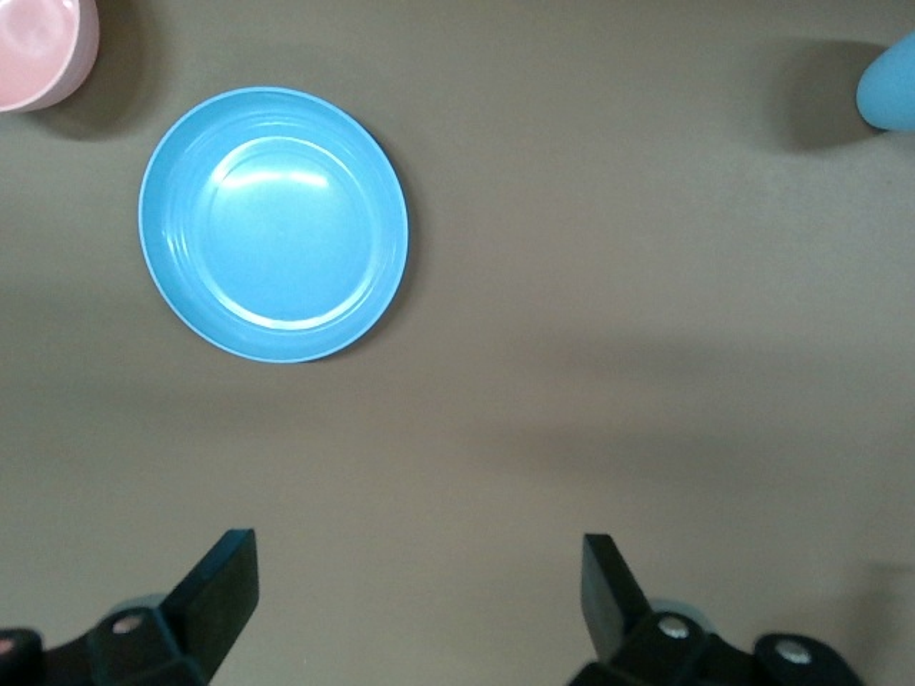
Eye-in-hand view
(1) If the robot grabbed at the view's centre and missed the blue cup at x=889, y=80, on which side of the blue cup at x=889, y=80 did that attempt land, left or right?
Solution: left
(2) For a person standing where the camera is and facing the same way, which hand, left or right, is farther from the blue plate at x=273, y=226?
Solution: right
